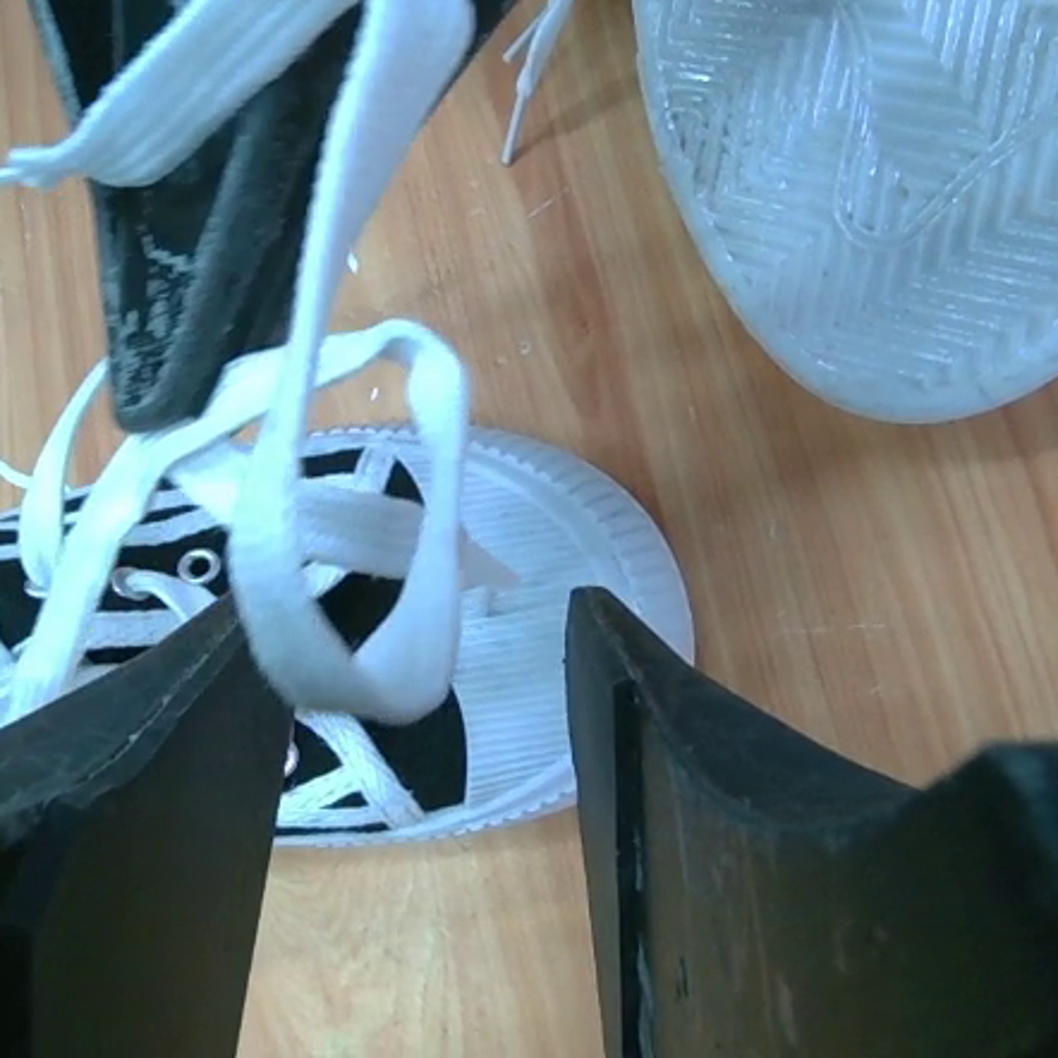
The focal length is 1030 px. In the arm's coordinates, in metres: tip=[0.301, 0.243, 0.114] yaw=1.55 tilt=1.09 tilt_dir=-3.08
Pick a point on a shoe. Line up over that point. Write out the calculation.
Shoe: pixel (920, 70)
Going straight down, the gripper lands at: (489, 628)
Offset right in the image ≈ 0.086 m
Offset up in the image ≈ 0.100 m
Image right, in the arm's axes = (cos(yaw), sin(yaw)) = (cos(1.55), sin(1.55)) = (0.021, 1.000)
Image up, in the arm's axes = (-sin(yaw), cos(yaw)) = (-1.000, 0.021)
Move = offset right × image right + offset up × image up = 0.086 × (0.021, 1.000) + 0.100 × (-1.000, 0.021) = (-0.098, 0.088) m
Target = tip + move = (0.301, 0.243) + (-0.098, 0.088) = (0.203, 0.331) m
Distance to move = √((-0.098)² + 0.088²) = 0.132 m
Lined up to begin with (within 0.02 m)? 0.132 ≥ 0.02, so no
